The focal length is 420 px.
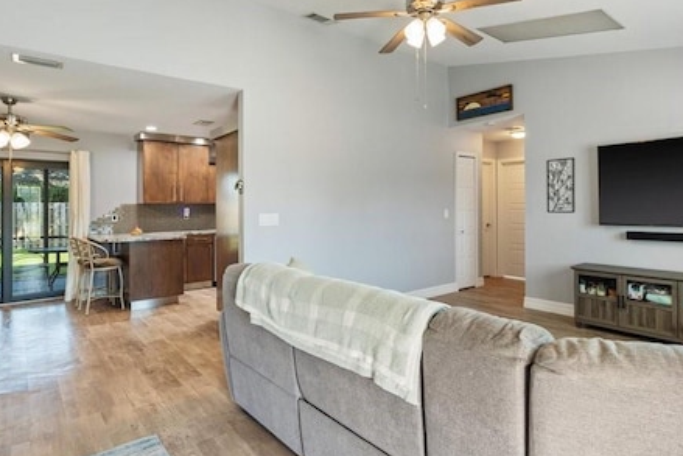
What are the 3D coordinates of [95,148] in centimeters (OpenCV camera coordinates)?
(-375, -122, 666)

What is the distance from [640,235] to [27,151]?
7.88 meters

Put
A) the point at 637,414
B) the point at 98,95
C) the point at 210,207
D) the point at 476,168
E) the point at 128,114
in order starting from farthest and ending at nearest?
1. the point at 210,207
2. the point at 476,168
3. the point at 128,114
4. the point at 98,95
5. the point at 637,414

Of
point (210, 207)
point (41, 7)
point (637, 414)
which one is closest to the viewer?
point (637, 414)

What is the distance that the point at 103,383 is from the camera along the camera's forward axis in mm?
3183

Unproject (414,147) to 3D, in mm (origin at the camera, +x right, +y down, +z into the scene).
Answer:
(1022, -1122, 5752)

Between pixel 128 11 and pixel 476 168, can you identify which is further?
pixel 476 168

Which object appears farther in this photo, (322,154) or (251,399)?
(322,154)

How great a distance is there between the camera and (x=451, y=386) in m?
1.27

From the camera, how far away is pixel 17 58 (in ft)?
11.0

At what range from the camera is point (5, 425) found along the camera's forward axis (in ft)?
8.57

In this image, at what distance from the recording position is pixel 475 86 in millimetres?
5677

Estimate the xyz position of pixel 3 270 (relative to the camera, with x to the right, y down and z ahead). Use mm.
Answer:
(-4578, 566, 6005)

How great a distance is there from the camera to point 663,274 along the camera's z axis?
387cm

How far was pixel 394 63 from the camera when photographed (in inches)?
216

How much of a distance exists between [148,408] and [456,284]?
15.1 feet

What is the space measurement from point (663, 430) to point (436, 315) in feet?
2.16

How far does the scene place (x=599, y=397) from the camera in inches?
39.3

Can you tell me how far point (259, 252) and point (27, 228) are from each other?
412cm

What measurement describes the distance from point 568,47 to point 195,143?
5.77m

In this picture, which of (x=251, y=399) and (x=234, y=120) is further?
(x=234, y=120)

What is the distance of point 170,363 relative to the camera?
3.57m

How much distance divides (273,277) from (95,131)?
5814mm
